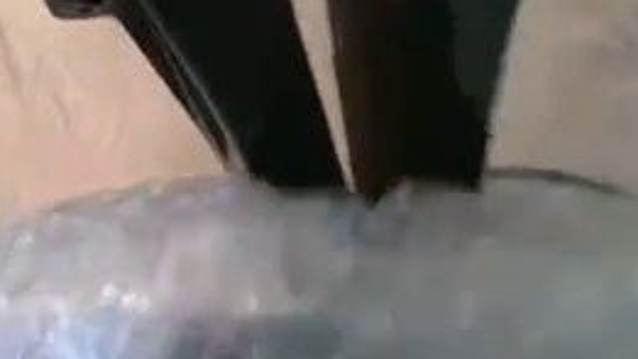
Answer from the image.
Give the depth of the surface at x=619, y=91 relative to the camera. Its depth is about 0.247 m.
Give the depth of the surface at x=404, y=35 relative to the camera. Its depth is about 0.097 m.
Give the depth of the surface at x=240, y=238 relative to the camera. Its depth is about 0.091 m.
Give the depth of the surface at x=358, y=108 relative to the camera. Its depth is about 0.103 m.
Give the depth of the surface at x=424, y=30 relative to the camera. Its depth is about 0.097 m.
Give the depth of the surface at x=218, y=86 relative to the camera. Its depth is about 0.092 m.
